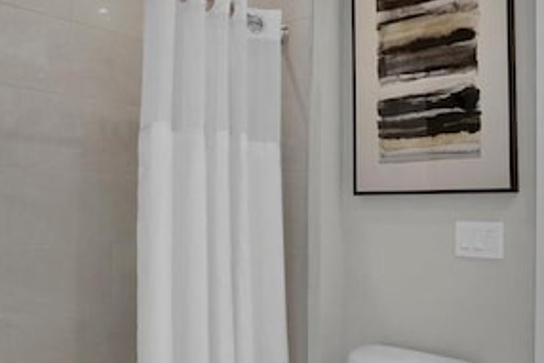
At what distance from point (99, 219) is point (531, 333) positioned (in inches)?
65.3

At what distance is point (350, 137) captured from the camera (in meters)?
2.15

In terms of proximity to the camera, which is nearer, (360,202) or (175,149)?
(175,149)

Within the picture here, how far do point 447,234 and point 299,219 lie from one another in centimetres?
56

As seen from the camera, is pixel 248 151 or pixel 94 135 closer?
pixel 248 151

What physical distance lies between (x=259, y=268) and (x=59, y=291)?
81 cm

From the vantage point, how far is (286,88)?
2199mm

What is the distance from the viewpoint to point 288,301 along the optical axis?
2.16 metres

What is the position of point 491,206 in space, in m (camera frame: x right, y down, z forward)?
(0.70, 0.08, 1.77)

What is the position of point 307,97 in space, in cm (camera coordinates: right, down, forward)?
(14, -31, 214)

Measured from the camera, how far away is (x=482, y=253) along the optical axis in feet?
5.82

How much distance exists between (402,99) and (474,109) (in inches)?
10.7

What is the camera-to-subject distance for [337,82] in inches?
85.6

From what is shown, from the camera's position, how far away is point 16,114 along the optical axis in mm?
2175

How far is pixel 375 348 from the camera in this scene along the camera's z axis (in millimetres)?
1884

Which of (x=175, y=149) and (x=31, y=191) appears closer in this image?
(x=175, y=149)

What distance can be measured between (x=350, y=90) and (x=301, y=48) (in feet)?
0.78

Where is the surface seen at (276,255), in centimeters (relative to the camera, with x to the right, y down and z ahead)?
(2, 26, 198)

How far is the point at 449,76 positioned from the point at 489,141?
0.86 ft

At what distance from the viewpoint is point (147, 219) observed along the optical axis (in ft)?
5.49

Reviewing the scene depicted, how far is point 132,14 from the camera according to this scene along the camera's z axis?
2.50 m
